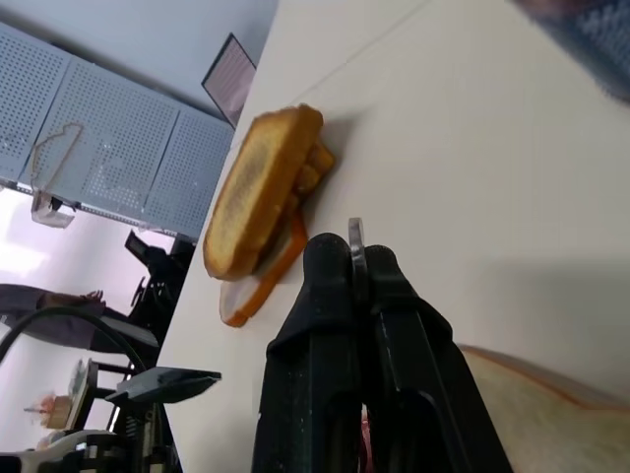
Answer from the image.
Prompt: what is distance between pixel [341, 83] and pixel [539, 435]
[cm] Tell me briefly.
Response: About 29.9 cm.

Prompt: Please give distance of pixel [335, 244] from pixel [155, 107]. [cm] Tell me briefly.
Response: 152.9 cm

Prompt: Estimate depth: pixel [604, 422]. [cm] Tell me briefly.
Response: Depth: 9.1 cm.

Prompt: is the camera less than 200 cm away from pixel [40, 47]
Response: Yep

Prompt: Can you tell if pixel [335, 244] is more than 6 cm away from the camera?
Response: Yep

Prompt: Looking at this photo, what's the depth of pixel [341, 83] in cm? Tell me briefly.
Response: I'd say 33.4 cm.

Prompt: I want to know how far pixel [155, 107] is from the camera. [cm] Tell me briefly.
Response: Somewhere near 142.0 cm.

